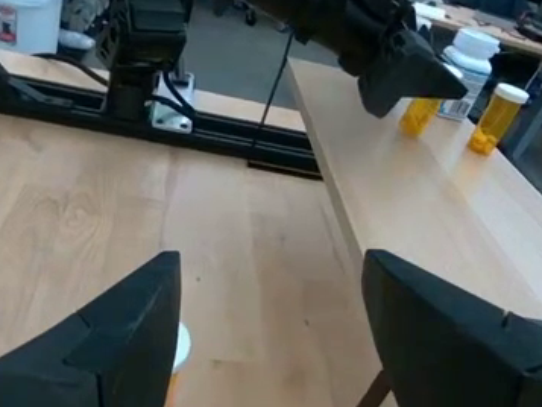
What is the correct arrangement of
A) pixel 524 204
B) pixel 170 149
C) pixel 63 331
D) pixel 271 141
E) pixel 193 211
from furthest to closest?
1. pixel 271 141
2. pixel 170 149
3. pixel 193 211
4. pixel 524 204
5. pixel 63 331

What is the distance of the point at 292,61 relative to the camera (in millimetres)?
533

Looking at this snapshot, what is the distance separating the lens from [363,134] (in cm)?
42.4

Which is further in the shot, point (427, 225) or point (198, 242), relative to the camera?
point (198, 242)

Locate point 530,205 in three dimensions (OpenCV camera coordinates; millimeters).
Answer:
(201, 1, 403)

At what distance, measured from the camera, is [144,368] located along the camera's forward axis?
0.074m

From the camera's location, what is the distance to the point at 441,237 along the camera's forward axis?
1.063 ft

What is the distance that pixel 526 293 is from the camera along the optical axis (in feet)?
0.988

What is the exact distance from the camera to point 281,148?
646 mm

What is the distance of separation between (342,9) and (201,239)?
24.5 cm

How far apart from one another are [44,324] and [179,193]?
0.219 meters

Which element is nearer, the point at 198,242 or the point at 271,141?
the point at 198,242

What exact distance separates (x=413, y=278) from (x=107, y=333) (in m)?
0.055

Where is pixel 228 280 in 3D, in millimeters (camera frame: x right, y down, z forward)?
(-40, 69, 447)

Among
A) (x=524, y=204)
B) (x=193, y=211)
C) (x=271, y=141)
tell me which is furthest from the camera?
(x=271, y=141)

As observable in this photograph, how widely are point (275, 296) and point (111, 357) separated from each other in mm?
393

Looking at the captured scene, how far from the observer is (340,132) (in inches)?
16.29

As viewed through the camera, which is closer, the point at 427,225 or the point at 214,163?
the point at 427,225

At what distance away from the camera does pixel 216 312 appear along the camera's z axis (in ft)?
1.353

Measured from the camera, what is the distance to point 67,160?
519 millimetres

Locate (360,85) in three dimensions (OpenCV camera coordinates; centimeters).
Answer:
(6.7, -9.0, 37.8)

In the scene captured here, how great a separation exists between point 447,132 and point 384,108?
14.5 cm
